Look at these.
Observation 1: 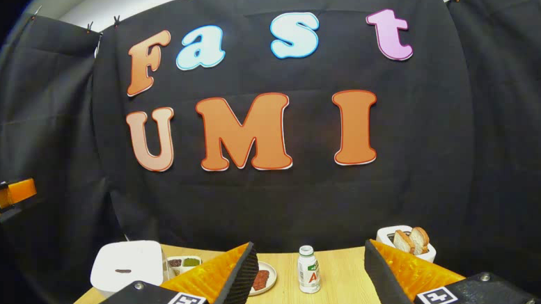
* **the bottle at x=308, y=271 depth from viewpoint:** 18.8 inches
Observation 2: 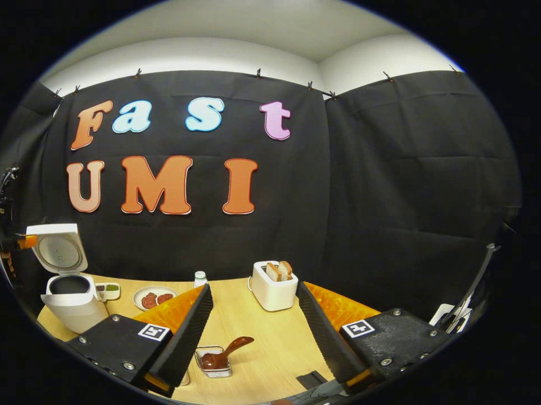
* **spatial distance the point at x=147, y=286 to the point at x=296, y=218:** 32.9 inches
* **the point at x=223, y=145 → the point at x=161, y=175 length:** 13.3 inches
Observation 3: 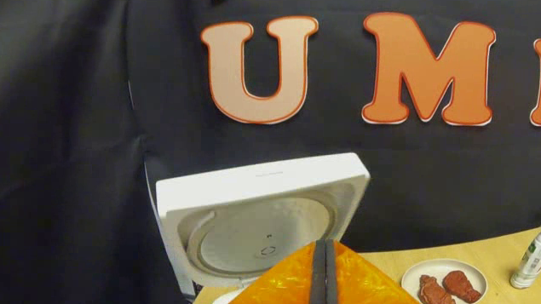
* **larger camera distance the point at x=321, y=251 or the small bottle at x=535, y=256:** The small bottle at x=535, y=256
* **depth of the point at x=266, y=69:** 24.7 inches
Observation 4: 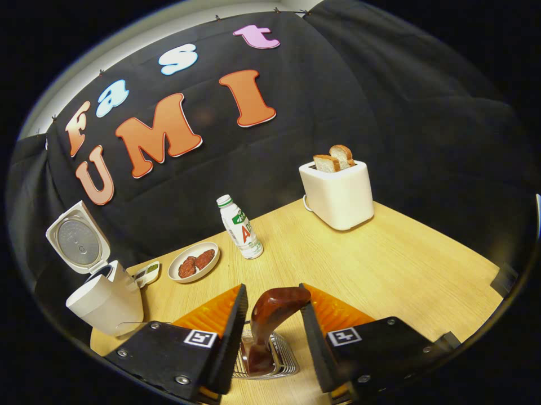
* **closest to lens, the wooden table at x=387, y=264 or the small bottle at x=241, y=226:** The wooden table
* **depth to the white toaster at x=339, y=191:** 13.2 inches
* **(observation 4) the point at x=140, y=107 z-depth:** 20.2 inches
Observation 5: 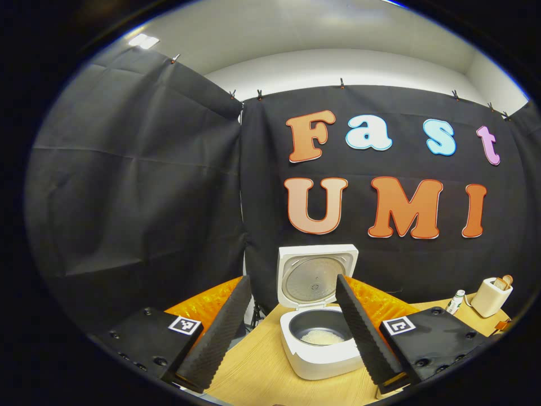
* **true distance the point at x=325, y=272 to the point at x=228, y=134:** 36.2 inches
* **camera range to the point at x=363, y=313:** 3.0 inches
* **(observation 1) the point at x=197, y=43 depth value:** 31.4 inches
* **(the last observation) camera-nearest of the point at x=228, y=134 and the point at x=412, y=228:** The point at x=412, y=228
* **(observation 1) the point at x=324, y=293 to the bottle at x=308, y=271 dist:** 4.6 inches
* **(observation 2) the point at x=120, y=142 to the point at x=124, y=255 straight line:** 25.7 inches
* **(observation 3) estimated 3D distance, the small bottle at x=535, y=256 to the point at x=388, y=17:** 27.7 inches
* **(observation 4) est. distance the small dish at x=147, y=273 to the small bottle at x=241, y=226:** 19.1 inches
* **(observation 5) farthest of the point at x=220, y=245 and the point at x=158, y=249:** The point at x=220, y=245
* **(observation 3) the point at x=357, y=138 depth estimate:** 24.3 inches
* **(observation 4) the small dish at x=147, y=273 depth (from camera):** 20.4 inches
